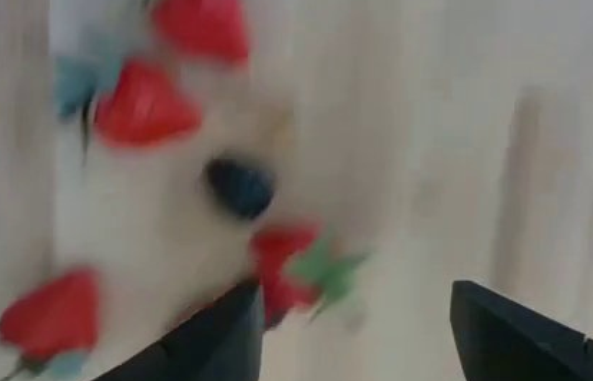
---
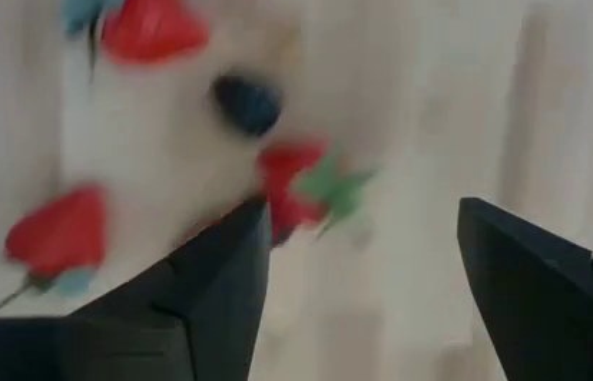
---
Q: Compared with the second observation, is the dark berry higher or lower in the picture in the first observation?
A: lower
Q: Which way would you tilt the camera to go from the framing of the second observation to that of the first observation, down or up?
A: up
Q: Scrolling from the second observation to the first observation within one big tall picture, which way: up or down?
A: up
